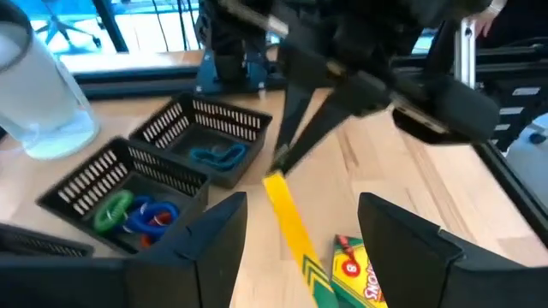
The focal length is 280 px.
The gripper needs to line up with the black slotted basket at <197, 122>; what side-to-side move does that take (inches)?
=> 5.3 inches to the left
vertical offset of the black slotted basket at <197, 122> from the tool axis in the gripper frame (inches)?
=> 1.7 inches down
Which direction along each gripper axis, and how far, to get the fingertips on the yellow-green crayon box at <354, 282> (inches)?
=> 2.5 inches to the right, then 5.8 inches down, then 4.3 inches forward
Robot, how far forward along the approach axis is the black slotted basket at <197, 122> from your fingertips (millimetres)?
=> ~330 millimetres
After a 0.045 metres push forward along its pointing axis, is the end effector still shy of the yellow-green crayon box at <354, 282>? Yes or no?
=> yes
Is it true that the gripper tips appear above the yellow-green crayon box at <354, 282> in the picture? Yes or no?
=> yes
